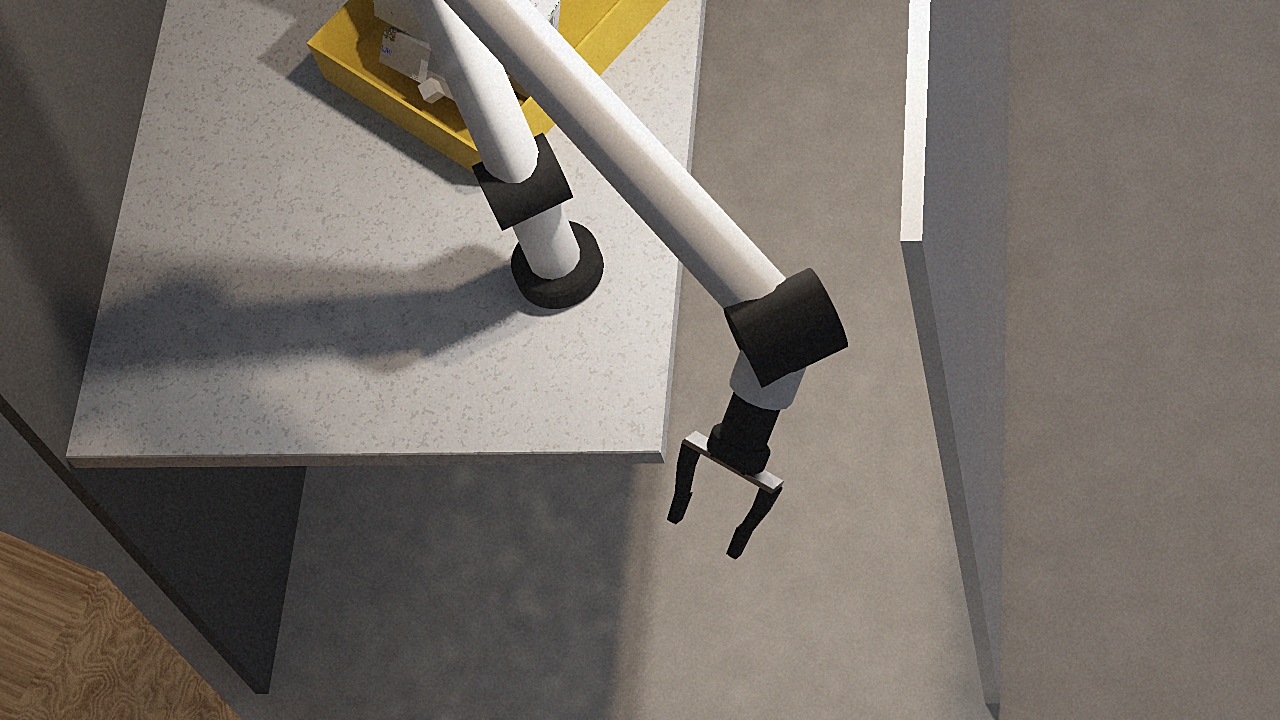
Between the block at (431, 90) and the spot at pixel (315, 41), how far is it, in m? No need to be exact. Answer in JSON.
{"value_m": 0.2}
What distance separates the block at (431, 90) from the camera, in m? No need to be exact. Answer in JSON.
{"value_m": 2.9}
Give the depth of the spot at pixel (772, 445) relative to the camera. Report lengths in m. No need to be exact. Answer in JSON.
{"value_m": 3.5}
